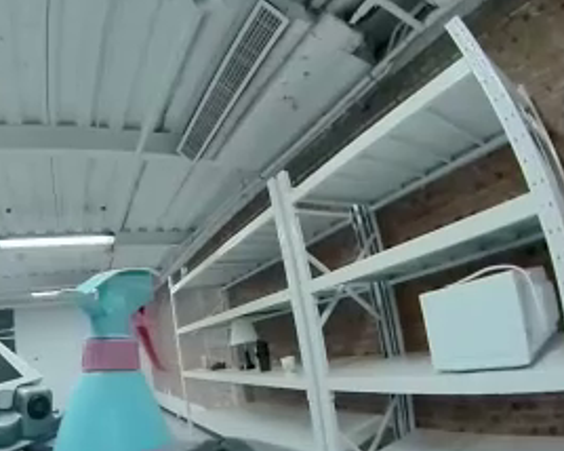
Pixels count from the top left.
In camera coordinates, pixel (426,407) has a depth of 1.535 metres.
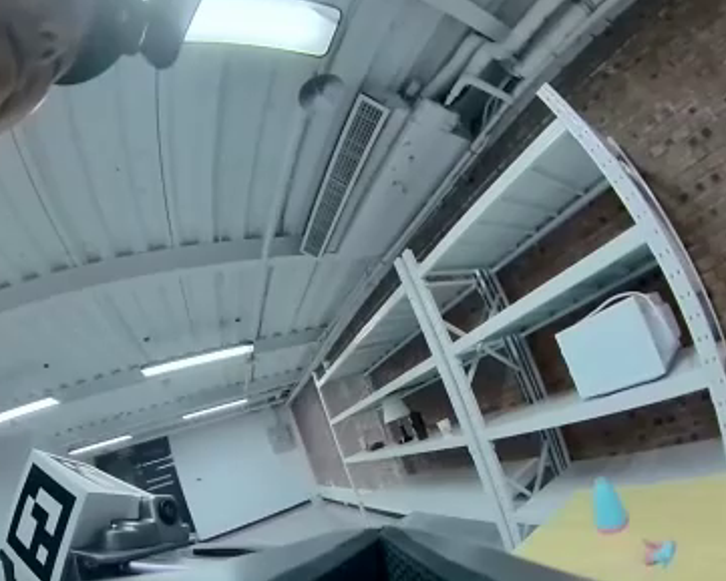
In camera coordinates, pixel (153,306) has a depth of 2.731 metres.
